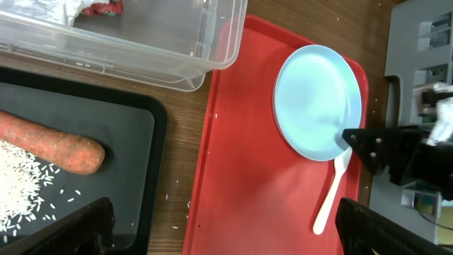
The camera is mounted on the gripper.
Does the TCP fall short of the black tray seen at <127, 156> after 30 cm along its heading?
nope
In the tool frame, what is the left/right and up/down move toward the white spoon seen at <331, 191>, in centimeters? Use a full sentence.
To center the white spoon seen at <331, 191> on the tool axis, the gripper moves 17.6 cm right and 19.2 cm down.
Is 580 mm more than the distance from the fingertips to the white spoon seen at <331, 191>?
yep
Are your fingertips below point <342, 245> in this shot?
Nope.
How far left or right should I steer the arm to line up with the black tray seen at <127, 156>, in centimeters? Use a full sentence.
The lateral move that lines the hand up with the black tray seen at <127, 156> is 11.6 cm left.
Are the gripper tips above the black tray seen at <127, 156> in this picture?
Nope.
